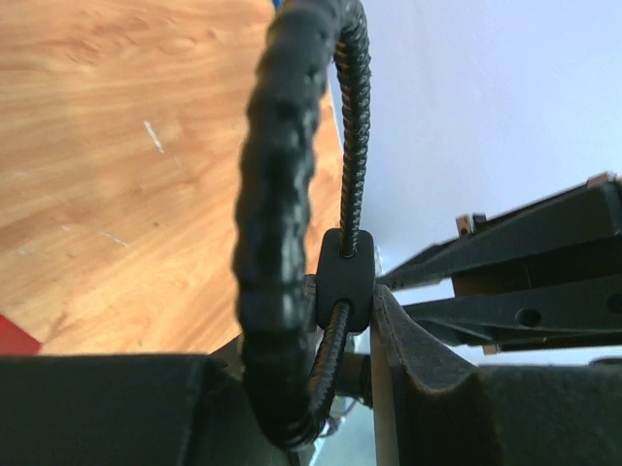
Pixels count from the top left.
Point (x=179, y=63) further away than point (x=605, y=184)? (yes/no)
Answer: Yes
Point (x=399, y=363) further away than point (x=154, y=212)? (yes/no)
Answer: No
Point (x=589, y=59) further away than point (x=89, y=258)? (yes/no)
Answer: Yes
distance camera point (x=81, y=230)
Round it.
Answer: 11 inches or so.
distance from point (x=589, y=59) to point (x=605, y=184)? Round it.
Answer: About 22 inches, straight-line.
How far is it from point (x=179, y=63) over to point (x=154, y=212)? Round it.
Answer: 5 inches or so.
